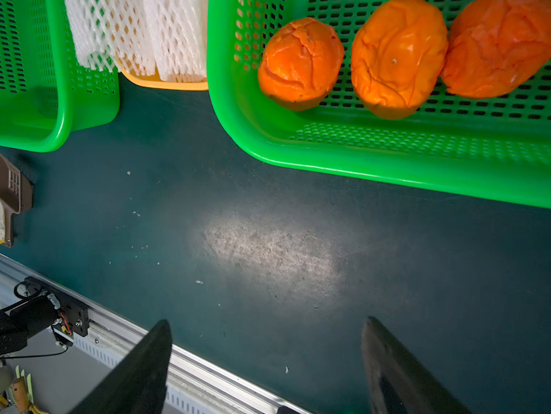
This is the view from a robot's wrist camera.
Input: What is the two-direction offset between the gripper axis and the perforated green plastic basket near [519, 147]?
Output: Move 18.4 cm to the right and 4.1 cm up.
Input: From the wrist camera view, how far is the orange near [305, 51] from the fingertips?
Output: About 18.4 cm.
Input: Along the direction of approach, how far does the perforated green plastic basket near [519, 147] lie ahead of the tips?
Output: Around 11.1 cm forward.
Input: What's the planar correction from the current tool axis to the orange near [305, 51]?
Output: The alignment correction needed for the orange near [305, 51] in the tool frame is 3.2 cm to the right and 9.9 cm up.
